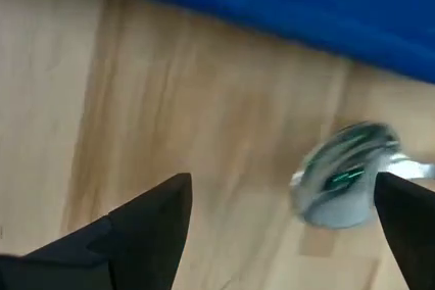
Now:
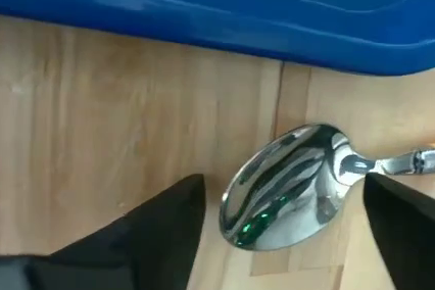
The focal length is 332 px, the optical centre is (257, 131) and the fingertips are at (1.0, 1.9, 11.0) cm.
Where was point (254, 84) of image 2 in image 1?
[325, 80]
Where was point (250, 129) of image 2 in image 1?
[316, 120]
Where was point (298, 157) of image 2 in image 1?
[354, 152]
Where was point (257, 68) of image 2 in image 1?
[330, 67]
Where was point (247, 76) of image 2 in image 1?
[320, 72]
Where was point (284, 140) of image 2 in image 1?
[344, 134]
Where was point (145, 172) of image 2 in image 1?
[223, 148]
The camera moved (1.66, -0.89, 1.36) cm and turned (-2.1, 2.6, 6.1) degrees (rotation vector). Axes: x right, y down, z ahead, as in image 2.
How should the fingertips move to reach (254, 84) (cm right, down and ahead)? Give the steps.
In image 1: (325, 80)
Lens distortion: small
Corrected for the turn = (325, 80) rotated by (2.1, -2.6, -6.1) degrees = (303, 62)
Parallax in x = 303 − 254 = 49 px
Pixels from centre = 303 − 257 = 46 px
Depth = (focal length × move right − pixels from centre × move ahead) ÷ parallax = (332 × 1.66 − 46 × 1.36) ÷ 49 = (551.12 − 62.56) ÷ 49 = 488.56 ÷ 49 = 10.0 cm
Right of the camera = (x − centre x) × depth ÷ focal length = (254 − 257) × 10.0 ÷ 332 = -0.1 cm
Down from the camera = (y − centre y) × depth ÷ focal length = (84 − 131) × 10.0 ÷ 332 = -1.4 cm
From the fingertips = (right, down, depth) − fingertips = (-0.1, -1.4, 10.0) − (1.0, 1.9, 11.0) = (-1.1, -3.3, -1.0) cm
Would the fingertips close on that exact spot? no
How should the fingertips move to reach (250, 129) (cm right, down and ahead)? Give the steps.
In image 1: (316, 120)
Lens distortion: small
Corrected for the turn = (316, 120) rotated by (2.1, -2.6, -6.1) degrees = (299, 103)
Parallax in x = 299 − 250 = 49 px
Pixels from centre = 299 − 257 = 42 px
Depth = (focal length × move right − pixels from centre × move ahead) ÷ parallax = (332 × 1.66 − 42 × 1.36) ÷ 49 = (551.12 − 57.12) ÷ 49 = 494 ÷ 49 = 10.1 cm
Right of the camera = (x − centre x) × depth ÷ focal length = (250 − 257) × 10.1 ÷ 332 = -0.2 cm
Down from the camera = (y − centre y) × depth ÷ focal length = (129 − 131) × 10.1 ÷ 332 = -0.1 cm
From the fingertips = (right, down, depth) − fingertips = (-0.2, -0.1, 10.1) − (1.0, 1.9, 11.0) = (-1.2, -2.0, -0.9) cm
Would the fingertips close on that exact spot? no
